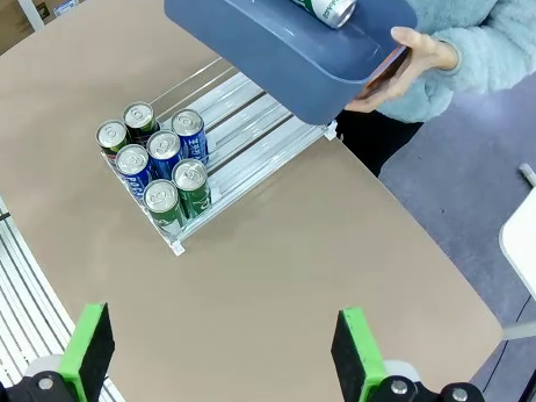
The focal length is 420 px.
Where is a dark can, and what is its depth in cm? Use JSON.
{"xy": [132, 159], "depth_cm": 62.4}
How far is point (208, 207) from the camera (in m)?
0.711
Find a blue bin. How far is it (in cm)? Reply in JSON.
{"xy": [328, 55], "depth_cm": 50.0}
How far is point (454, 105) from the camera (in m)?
1.826
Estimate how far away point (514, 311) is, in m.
1.476
